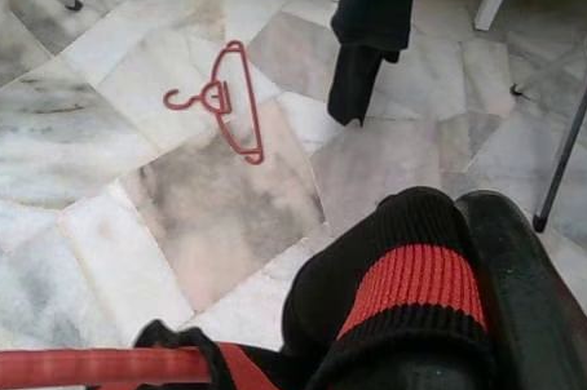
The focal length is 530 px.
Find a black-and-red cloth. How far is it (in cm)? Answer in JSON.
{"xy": [411, 236], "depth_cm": 7.3}
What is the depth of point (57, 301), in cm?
79.7
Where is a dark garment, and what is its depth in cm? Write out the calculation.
Pixel: (371, 21)
Opposite edges: (333, 18), (408, 30)
Size in pixels = √((408 - 333)² + (30 - 18)²) = 76 px
Physical size ≈ 10.0 cm
Distance from the camera = focal length · physical size / size in pixels = 530 · 10.0 / 76 = 69.7 cm
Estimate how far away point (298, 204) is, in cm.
96.2
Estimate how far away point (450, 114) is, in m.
1.17
